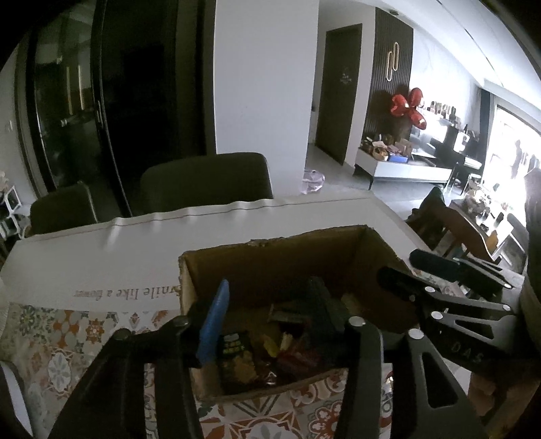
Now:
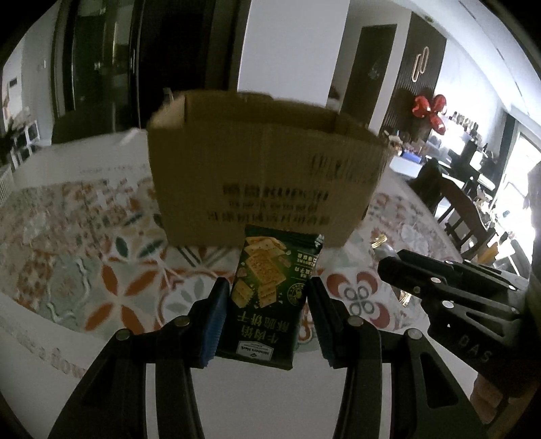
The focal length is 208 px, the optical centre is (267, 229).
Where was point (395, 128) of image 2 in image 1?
[377, 133]
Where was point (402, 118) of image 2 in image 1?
[382, 121]
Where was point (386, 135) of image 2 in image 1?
[369, 141]
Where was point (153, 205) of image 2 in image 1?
hidden
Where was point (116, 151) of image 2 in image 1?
[108, 261]
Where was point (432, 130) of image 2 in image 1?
[413, 126]
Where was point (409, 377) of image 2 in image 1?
on the gripper
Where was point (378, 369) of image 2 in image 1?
on the gripper
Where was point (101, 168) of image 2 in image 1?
[100, 292]
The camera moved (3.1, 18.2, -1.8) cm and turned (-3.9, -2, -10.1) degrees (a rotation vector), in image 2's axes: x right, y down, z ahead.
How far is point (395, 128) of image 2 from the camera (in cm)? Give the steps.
Match in image 1: (377, 133)
Lens distortion: too large to triangulate
Depth ≈ 202.6 cm
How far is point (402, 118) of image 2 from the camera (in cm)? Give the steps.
Match in image 1: (382, 121)
Lens distortion: too large to triangulate
Depth ≈ 190.8 cm
